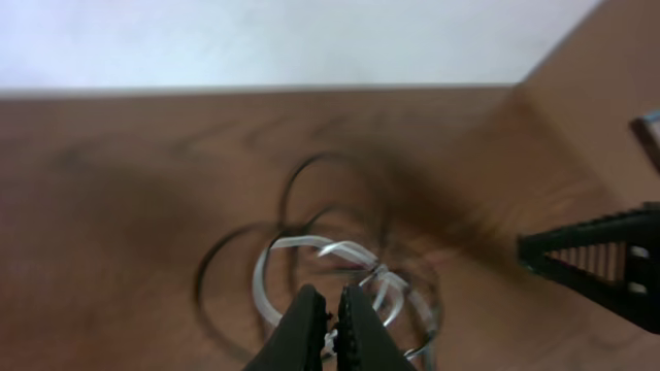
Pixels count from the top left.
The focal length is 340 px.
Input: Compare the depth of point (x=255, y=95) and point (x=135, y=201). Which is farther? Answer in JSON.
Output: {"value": "point (x=255, y=95)"}
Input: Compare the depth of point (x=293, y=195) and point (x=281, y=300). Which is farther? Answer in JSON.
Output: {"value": "point (x=293, y=195)"}
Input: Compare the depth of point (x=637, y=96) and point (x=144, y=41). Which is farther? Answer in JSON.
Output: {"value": "point (x=637, y=96)"}
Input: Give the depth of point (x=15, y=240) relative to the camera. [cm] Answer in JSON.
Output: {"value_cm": 30.0}
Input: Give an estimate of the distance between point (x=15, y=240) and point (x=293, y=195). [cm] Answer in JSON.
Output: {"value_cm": 27.7}
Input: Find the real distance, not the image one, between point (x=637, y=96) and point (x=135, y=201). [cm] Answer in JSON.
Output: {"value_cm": 95.5}
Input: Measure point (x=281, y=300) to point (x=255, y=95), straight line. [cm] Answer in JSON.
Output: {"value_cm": 31.5}
